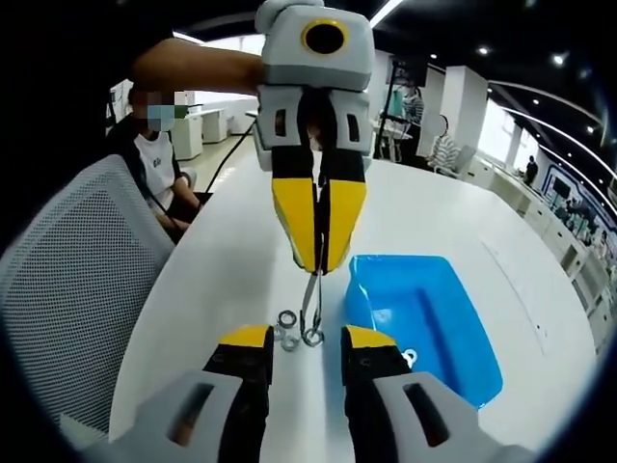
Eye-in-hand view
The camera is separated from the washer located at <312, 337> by 17 cm.
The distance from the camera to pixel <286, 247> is 27 cm.
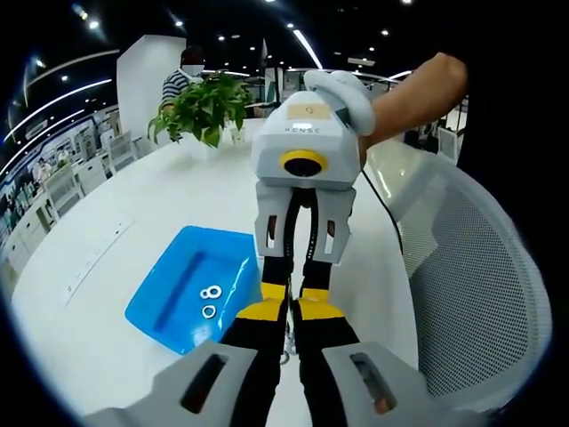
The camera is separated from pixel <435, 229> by 26 cm.
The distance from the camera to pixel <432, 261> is 24 cm.
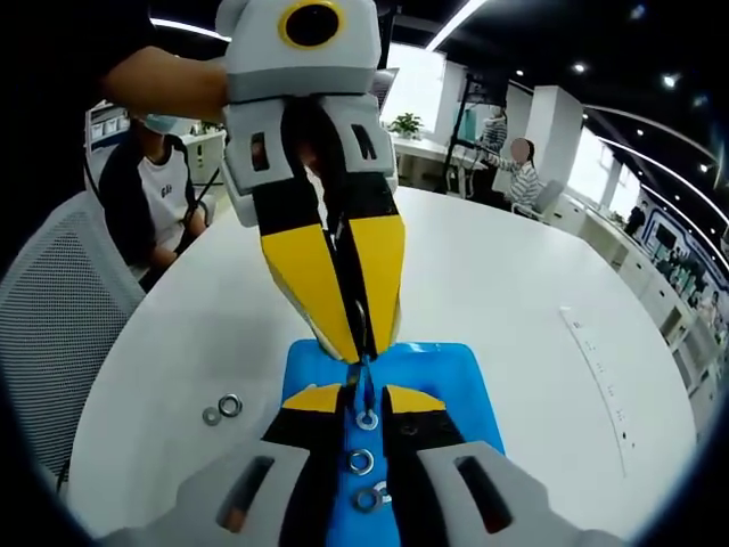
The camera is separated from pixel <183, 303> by 21 cm.
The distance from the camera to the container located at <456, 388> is 15 cm.
